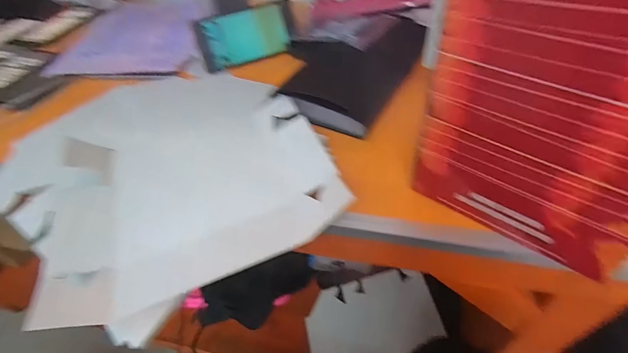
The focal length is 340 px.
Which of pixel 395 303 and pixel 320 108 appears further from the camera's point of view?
pixel 395 303

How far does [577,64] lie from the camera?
0.654 feet

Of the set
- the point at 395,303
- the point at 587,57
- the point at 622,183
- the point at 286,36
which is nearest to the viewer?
the point at 587,57

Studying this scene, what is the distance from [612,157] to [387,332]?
81.9 centimetres

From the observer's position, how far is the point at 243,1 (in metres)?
0.534

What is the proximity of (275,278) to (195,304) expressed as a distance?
0.766 ft

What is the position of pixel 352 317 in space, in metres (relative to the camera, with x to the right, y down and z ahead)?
(0.108, 0.392, 0.934)

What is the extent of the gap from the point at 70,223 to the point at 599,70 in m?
0.431

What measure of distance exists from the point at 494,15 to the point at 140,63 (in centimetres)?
54.0

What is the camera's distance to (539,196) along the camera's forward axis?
261mm

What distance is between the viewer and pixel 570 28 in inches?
7.59

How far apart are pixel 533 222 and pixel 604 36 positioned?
0.154 metres

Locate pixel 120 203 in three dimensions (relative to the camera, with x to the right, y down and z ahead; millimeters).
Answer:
(-209, 30, 366)

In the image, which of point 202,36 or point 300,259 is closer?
point 202,36

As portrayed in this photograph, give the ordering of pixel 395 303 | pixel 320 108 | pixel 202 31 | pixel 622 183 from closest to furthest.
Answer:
pixel 622 183
pixel 320 108
pixel 202 31
pixel 395 303

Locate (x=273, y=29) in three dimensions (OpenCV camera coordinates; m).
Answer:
(-0.068, -0.245, 0.567)

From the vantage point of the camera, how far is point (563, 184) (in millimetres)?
244

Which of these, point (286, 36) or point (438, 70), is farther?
point (286, 36)

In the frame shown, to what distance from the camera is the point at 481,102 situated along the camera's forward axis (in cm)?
25.3

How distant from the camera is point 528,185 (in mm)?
263

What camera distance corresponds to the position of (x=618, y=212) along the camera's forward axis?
8.96 inches

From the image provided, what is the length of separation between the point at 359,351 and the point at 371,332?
0.191 ft

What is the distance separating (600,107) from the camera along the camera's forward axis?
0.202 meters
